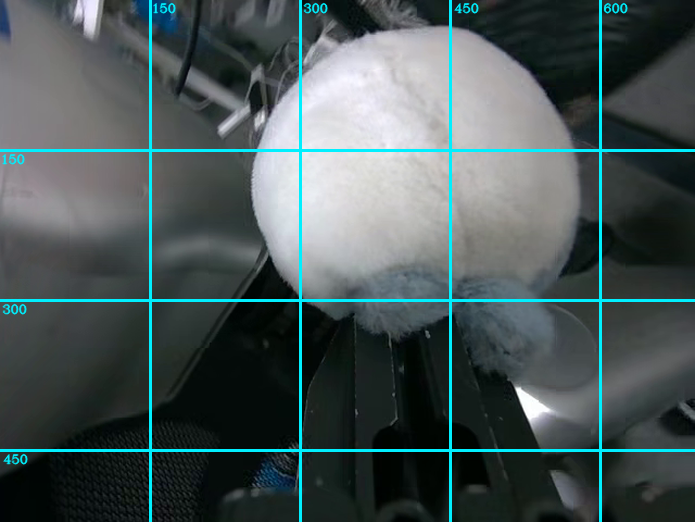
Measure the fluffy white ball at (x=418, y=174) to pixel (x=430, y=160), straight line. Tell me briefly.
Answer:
Roughly 0.3 cm.
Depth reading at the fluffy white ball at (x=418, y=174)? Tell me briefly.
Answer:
The camera is 7.2 cm from the fluffy white ball at (x=418, y=174).
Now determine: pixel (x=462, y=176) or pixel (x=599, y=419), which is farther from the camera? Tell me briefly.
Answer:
Pixel (x=599, y=419), it's more distant.
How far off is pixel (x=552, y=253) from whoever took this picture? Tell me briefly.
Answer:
I'd say 7.9 cm.
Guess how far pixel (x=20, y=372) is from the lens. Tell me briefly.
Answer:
10.6 cm, roughly.
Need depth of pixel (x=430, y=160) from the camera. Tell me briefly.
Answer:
It's 7.2 cm away.
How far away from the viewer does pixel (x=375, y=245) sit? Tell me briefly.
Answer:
Around 7.2 cm.
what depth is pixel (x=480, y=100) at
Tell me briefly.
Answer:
Somewhere near 7.6 cm.
